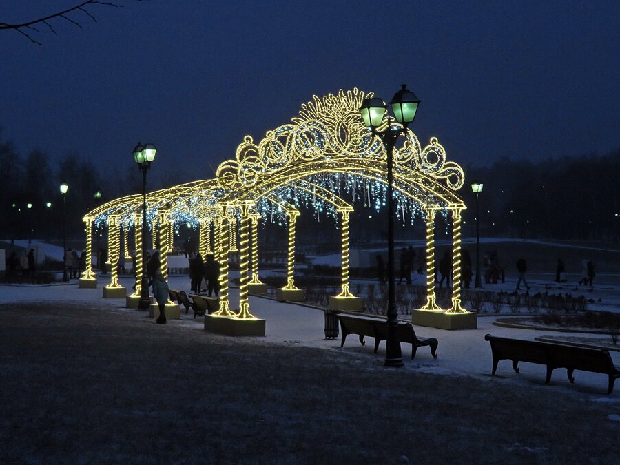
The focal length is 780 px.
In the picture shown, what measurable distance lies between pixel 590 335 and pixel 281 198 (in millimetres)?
14129

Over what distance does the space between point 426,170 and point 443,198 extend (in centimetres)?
84

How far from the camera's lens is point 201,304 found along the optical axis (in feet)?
71.1

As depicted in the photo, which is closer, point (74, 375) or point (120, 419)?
point (120, 419)

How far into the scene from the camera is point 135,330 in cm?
1789

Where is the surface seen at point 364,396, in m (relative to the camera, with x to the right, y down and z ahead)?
(0.70, 2.12, 10.14)

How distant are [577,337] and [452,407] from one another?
9.09 m

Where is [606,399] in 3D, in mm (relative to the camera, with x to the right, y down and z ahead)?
(3859, 2182, 10410)

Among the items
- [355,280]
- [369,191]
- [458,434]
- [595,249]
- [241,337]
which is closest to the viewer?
[458,434]

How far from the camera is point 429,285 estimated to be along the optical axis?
20.7 metres

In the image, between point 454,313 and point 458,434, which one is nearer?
point 458,434

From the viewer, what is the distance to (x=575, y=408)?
9697mm

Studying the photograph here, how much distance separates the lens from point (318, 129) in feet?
64.4

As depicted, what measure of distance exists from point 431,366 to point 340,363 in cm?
157

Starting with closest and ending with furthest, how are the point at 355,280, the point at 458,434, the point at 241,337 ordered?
the point at 458,434 → the point at 241,337 → the point at 355,280

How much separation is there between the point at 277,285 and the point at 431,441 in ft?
92.5

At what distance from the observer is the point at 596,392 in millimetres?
11137

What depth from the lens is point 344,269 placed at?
24761 millimetres

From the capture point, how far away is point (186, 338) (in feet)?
54.2

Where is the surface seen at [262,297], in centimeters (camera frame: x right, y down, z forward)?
(-180, 246, 2968)

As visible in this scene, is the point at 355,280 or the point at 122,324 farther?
the point at 355,280

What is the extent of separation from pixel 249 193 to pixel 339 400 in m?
9.79

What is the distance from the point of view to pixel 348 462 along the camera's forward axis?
6906mm
